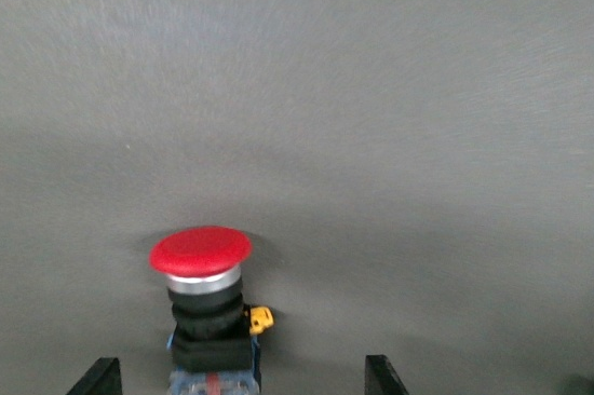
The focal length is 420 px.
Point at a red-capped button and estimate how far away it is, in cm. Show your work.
Pixel: (204, 250)
Edge pixels: (151, 252), (250, 252)
Apparent size = 250 - 151 = 99 px
Physical size ≈ 3.6 cm
Distance = focal length × physical size / apparent size = 420 × 3.6 / 99 = 15.3 cm
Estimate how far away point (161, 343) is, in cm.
19.0
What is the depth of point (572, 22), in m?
0.156
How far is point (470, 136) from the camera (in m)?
0.167
